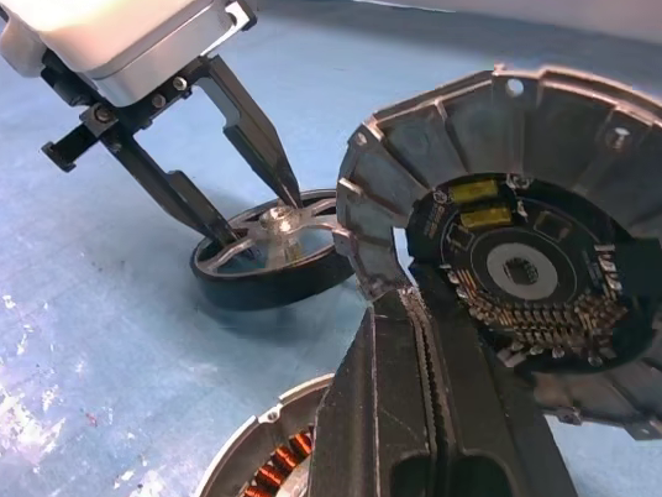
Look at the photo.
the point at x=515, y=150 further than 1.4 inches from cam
Yes
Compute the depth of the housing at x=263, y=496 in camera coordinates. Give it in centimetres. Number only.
13.0
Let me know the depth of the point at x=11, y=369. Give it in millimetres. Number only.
203
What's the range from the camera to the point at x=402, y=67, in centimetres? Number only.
44.5
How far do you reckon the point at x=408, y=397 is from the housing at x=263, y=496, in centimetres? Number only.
8.4
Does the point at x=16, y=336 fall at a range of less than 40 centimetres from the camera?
Yes
